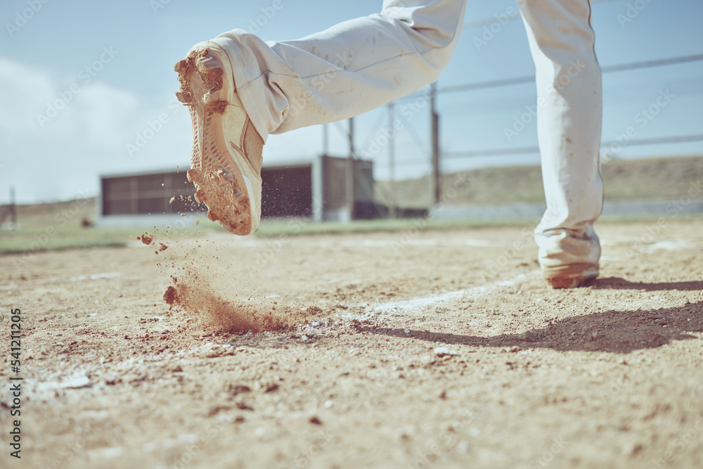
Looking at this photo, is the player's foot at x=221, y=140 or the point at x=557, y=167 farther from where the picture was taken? the point at x=557, y=167
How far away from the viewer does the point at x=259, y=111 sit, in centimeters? 92.3 centimeters
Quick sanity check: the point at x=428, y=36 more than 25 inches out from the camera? yes
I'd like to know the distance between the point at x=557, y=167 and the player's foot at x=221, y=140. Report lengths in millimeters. 644 millimeters
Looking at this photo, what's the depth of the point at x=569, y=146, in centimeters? 118.7 centimeters
